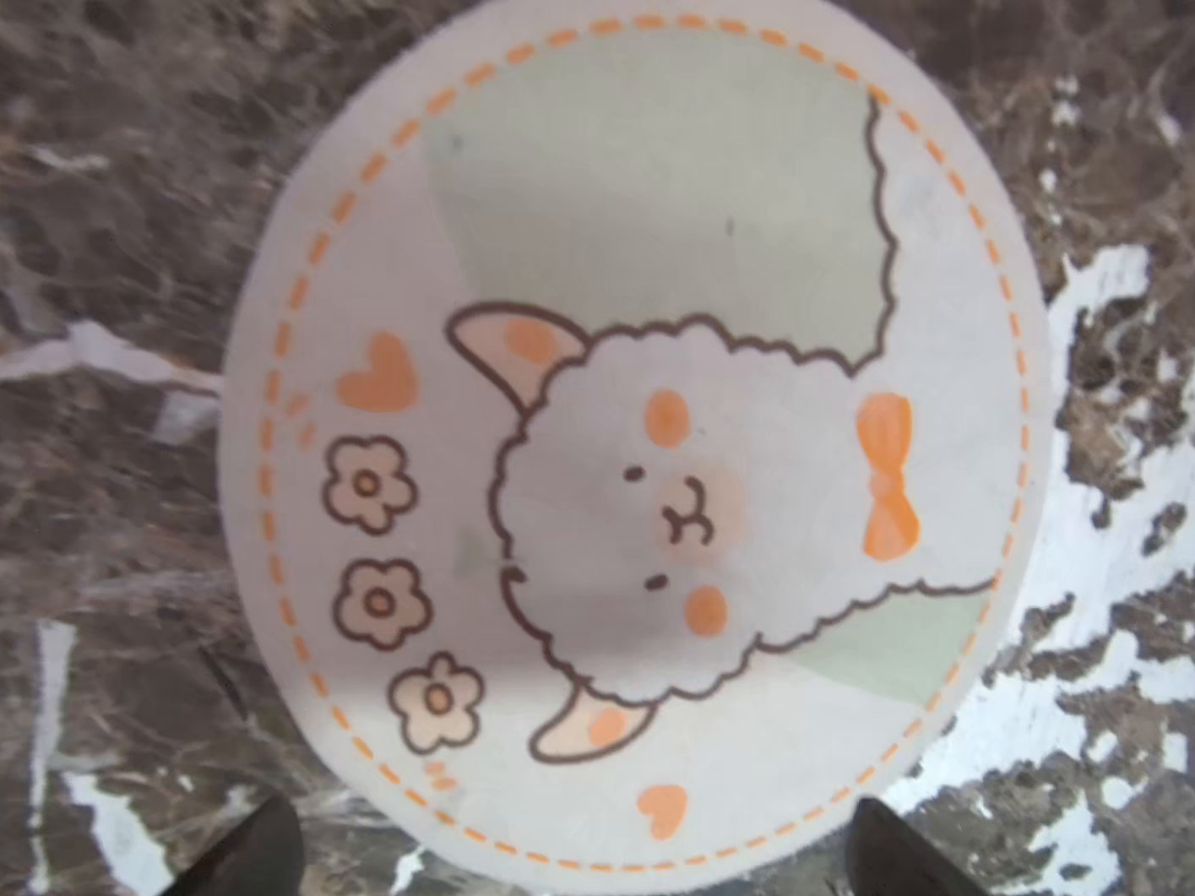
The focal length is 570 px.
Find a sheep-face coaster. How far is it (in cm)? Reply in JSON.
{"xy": [636, 406], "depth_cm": 11.3}
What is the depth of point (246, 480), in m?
0.10
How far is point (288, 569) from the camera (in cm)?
10.6
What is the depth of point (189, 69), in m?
0.09
